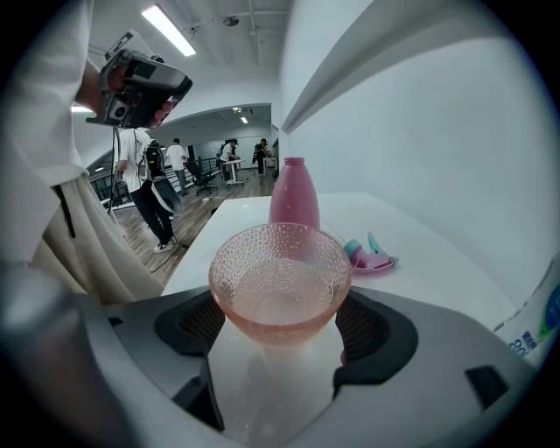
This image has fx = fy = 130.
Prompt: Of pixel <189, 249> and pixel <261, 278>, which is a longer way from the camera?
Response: pixel <189, 249>

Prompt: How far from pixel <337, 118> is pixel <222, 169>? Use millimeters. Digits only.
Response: 4183

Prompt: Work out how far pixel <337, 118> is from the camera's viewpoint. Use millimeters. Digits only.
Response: 742

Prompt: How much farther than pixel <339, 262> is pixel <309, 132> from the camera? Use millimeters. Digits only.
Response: 1302

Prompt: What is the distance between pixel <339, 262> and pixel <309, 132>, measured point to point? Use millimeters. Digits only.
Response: 1734

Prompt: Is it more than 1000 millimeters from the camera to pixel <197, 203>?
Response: yes

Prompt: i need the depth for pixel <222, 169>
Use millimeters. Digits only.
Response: 4105

